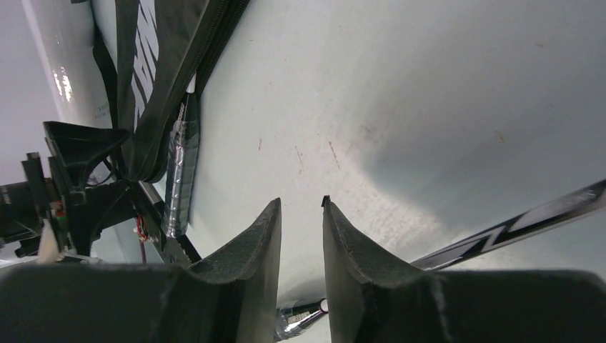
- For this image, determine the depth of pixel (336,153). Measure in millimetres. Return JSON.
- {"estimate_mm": 166}
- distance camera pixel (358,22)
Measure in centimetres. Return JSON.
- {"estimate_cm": 13.2}
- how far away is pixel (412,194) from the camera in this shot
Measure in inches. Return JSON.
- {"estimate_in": 5.5}
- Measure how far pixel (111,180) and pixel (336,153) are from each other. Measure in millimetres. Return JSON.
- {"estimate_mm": 510}
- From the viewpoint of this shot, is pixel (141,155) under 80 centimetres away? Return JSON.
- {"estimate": true}
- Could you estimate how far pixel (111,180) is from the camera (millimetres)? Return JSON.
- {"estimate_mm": 532}
